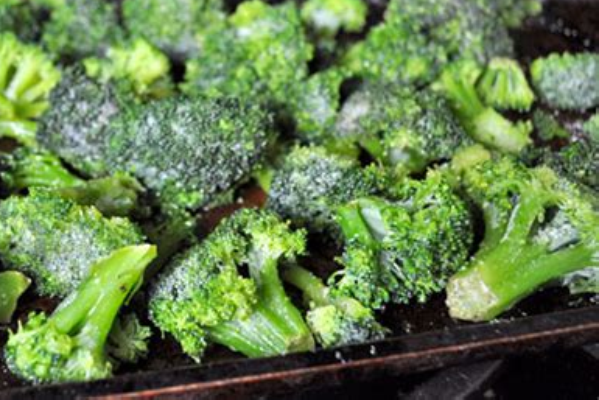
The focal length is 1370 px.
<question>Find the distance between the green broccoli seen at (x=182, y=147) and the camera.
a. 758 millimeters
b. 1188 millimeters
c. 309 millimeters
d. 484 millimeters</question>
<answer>d</answer>
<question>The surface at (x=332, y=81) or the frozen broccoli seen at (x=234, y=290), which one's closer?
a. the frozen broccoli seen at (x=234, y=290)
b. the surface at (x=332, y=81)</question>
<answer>a</answer>
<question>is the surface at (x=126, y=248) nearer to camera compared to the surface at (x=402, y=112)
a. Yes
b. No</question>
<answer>a</answer>
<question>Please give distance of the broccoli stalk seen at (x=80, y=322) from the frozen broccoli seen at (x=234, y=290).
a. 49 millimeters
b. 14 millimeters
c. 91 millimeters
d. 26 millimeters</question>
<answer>a</answer>
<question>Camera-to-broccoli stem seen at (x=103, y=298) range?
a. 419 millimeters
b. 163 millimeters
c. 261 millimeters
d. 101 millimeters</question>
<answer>a</answer>
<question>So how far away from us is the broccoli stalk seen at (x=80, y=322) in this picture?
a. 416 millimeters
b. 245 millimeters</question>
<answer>a</answer>
